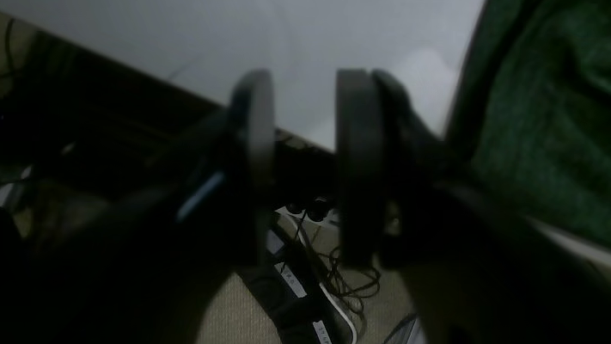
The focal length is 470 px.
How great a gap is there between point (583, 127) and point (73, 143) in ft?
2.74

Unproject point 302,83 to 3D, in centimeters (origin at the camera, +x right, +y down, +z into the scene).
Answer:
(-0.1, -3.2, 16.7)

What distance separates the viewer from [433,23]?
166mm

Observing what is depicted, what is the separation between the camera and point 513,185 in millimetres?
168

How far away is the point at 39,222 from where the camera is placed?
33.11 inches

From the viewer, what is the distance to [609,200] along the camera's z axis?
0.17 m

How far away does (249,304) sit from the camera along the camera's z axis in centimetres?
90.7

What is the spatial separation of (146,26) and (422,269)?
132 mm

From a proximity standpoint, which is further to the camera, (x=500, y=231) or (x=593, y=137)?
(x=593, y=137)

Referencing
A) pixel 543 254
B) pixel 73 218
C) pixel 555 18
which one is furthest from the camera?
pixel 73 218

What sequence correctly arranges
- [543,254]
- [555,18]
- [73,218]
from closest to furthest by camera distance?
[543,254] < [555,18] < [73,218]

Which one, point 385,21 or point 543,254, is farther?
point 385,21

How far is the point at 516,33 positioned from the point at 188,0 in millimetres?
121

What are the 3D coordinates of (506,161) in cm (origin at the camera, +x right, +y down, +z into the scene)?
(7.3, -0.4, 16.7)

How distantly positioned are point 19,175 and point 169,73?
2.629ft

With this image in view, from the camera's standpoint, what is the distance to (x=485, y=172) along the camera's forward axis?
0.550 ft

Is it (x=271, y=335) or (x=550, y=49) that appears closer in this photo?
(x=550, y=49)

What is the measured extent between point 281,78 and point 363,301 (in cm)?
80.2

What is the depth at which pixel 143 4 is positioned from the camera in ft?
0.55

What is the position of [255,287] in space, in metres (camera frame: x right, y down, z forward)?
(-0.091, 0.211, 0.890)

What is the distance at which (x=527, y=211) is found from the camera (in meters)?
0.17

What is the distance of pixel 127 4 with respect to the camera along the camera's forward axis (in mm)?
166

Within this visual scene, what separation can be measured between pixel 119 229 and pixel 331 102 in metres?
0.11
